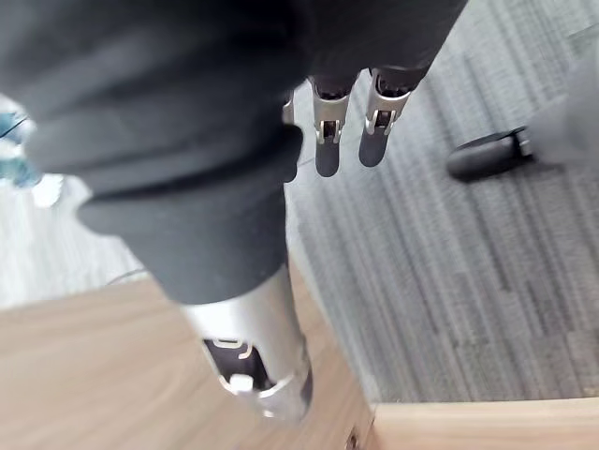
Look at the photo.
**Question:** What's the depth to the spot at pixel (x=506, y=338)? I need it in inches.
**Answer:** Around 20.2 in

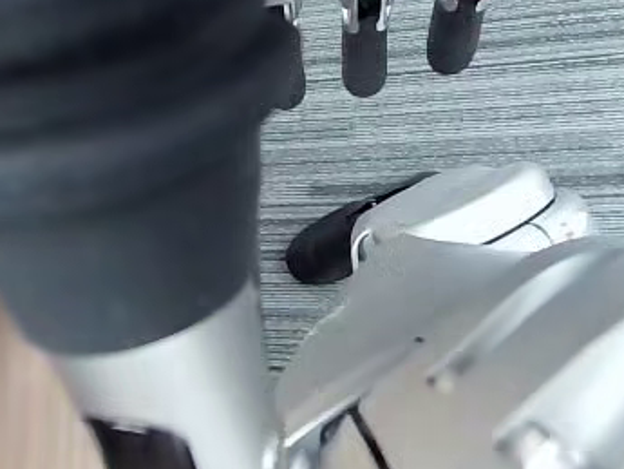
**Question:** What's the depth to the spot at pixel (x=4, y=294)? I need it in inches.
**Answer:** Around 2.3 in

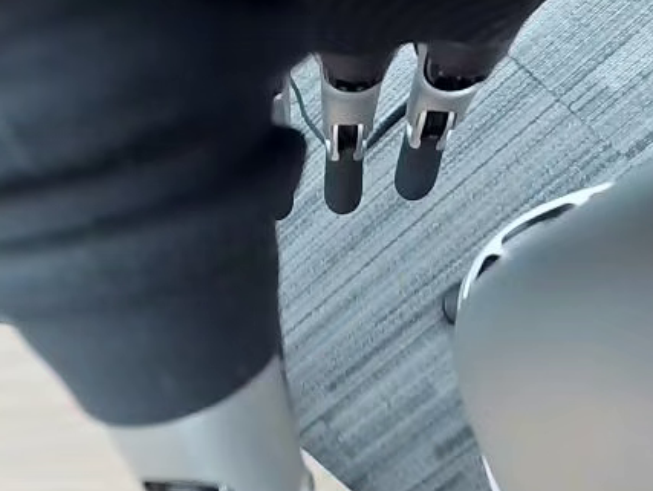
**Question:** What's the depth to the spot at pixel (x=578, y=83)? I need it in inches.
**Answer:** Around 23.7 in

